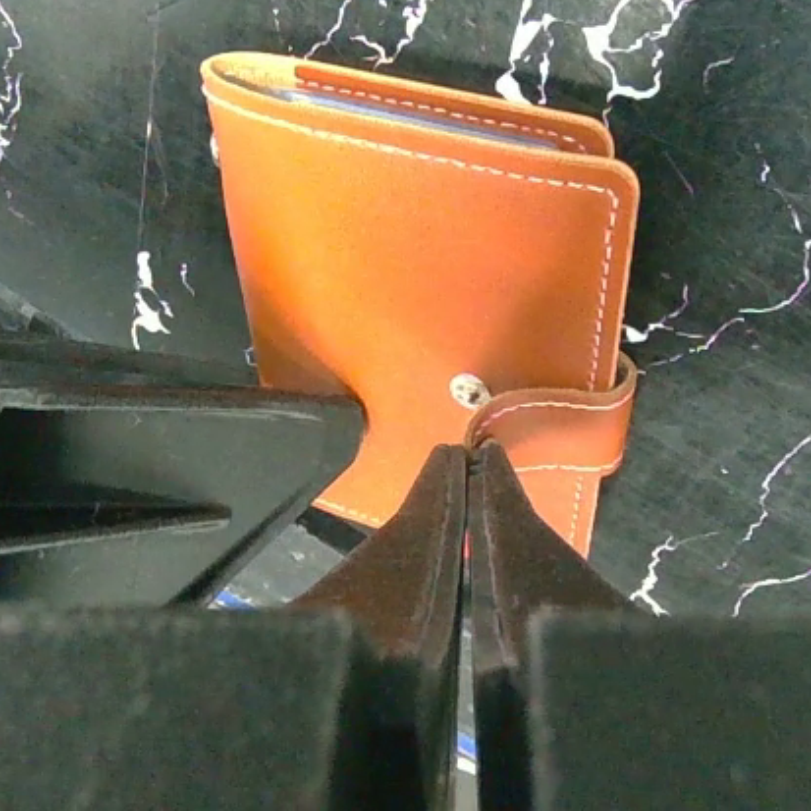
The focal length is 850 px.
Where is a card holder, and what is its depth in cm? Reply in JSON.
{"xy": [432, 203], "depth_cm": 13.7}
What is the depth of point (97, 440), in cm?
13.8
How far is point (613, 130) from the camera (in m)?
0.135
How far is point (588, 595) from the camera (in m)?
0.082
